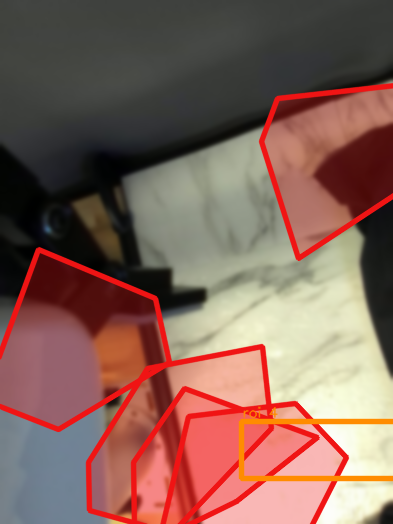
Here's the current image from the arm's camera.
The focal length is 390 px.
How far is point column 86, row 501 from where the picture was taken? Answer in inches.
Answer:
Relative to the camera, point column 86, row 501 sits at a depth of 3.1in.
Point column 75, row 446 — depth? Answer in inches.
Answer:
Measured from the camera, point column 75, row 446 is 3.0in away.
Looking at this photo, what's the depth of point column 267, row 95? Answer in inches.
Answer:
Point column 267, row 95 lies at roughly 18.9in from the camera.
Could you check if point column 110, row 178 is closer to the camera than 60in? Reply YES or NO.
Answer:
YES
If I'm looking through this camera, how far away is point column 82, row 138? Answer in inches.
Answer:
Looking through the camera, point column 82, row 138 is about 19.7in away.
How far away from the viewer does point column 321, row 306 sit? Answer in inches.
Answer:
The range from the camera to point column 321, row 306 is 19.8in.
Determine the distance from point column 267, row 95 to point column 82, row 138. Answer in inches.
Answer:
The distance separating point column 267, row 95 and point column 82, row 138 is roughly 9.3in.
